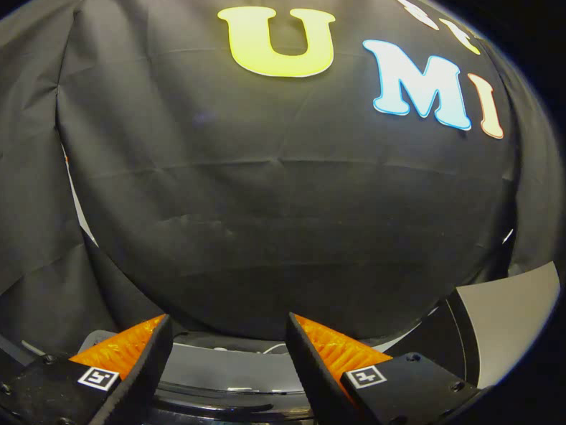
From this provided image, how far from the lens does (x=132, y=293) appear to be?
600 mm

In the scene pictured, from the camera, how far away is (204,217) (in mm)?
621

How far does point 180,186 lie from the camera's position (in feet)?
1.92

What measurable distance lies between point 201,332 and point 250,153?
73.3 centimetres

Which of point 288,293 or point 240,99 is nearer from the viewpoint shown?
point 240,99

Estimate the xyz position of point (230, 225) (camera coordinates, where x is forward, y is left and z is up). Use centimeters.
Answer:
(64.0, 14.4, -4.0)

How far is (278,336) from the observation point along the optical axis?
2.552ft

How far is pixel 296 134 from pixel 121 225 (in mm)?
563

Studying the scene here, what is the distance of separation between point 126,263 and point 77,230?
198mm

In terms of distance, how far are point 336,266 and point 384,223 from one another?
216 millimetres

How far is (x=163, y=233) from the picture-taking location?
59.6cm

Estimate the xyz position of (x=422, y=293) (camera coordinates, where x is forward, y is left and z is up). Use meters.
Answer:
(0.777, -0.585, -0.346)

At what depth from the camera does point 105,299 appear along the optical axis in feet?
1.82

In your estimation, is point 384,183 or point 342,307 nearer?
point 384,183

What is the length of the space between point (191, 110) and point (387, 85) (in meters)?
0.56

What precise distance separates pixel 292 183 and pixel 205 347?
0.71 m

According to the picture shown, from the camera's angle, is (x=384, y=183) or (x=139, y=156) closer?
(x=139, y=156)

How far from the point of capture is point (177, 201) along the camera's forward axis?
591mm

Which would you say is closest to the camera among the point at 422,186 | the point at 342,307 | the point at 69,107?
the point at 69,107

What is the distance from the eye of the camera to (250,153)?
0.60 meters

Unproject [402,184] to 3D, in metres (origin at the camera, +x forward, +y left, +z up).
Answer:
(0.656, -0.372, 0.104)

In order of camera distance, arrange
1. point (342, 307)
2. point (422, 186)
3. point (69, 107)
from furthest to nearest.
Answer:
point (342, 307)
point (422, 186)
point (69, 107)

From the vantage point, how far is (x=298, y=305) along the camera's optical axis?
0.75 meters
